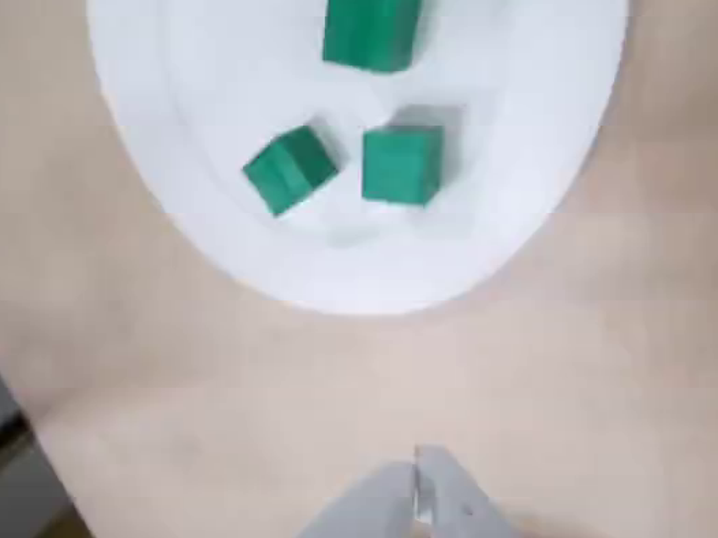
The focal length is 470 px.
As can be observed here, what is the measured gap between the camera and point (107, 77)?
0.669 ft

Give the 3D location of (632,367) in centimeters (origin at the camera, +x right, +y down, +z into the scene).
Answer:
(10.1, 3.7, 19.1)

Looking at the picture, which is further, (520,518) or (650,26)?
(520,518)

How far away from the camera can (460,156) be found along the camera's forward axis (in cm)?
17.6

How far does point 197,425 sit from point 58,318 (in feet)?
0.385

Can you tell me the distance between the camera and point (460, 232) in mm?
183

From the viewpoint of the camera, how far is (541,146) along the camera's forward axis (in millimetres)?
167

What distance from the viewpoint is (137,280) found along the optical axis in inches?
10.04

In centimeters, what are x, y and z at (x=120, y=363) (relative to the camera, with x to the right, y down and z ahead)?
(-15.4, 6.1, 28.8)

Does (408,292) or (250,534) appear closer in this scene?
(408,292)

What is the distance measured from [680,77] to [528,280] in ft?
0.249

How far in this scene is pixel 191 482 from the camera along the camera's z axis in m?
0.310

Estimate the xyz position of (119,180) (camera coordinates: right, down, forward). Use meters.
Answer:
(-0.123, -0.046, 0.232)

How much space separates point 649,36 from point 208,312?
8.33 inches

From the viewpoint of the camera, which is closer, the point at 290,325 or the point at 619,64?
the point at 619,64

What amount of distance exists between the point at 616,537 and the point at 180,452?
0.246 m

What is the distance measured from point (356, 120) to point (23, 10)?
0.175m

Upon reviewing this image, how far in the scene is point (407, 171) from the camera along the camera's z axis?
0.537ft

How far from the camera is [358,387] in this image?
0.235m

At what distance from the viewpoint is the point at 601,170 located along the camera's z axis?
0.557ft
